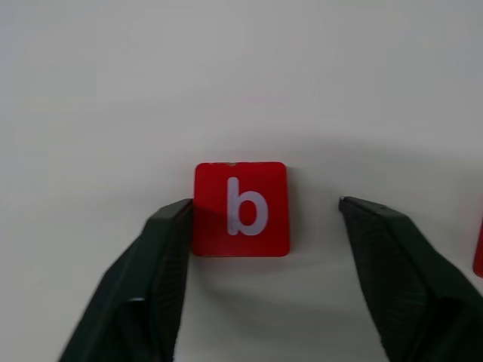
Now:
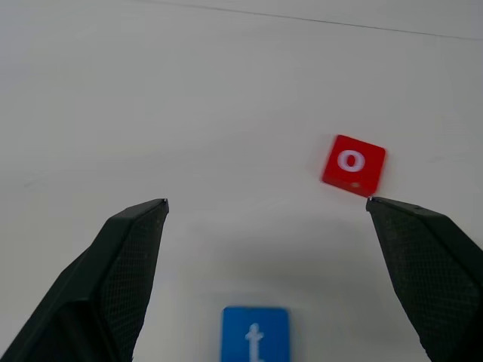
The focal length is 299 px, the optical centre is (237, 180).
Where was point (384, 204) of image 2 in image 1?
on the gripper
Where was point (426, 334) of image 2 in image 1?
on the gripper
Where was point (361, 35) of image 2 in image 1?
out of view
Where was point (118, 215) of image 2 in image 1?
on the gripper
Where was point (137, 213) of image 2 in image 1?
on the gripper
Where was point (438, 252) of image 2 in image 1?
on the gripper
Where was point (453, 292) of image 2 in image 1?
on the gripper
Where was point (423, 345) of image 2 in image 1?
on the gripper
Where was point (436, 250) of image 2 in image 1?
on the gripper
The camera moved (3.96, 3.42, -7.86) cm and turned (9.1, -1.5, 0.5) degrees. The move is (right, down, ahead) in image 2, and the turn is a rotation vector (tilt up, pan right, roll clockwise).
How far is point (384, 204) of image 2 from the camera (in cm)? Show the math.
Match in image 1: it moves with the camera, so can't triangulate
Depth by eye ~ 9.4 cm
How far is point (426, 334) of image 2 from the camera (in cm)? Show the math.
Match in image 1: it moves with the camera, so can't triangulate
Depth by eye ~ 7.1 cm
